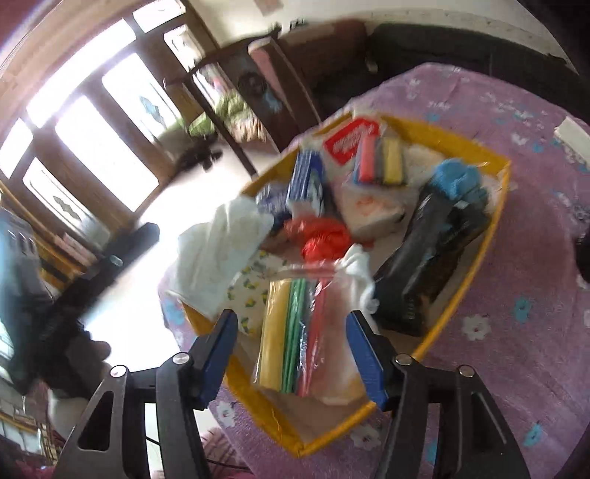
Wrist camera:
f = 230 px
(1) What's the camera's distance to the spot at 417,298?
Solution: approx. 13.3 cm
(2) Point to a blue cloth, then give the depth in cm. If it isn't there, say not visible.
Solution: 458,180, 15.5 cm
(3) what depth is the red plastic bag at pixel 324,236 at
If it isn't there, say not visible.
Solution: approx. 18.3 cm
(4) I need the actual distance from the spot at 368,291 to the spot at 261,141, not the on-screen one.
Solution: approx. 173.1 cm
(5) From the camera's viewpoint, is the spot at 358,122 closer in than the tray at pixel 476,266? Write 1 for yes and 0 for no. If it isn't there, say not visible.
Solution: 0
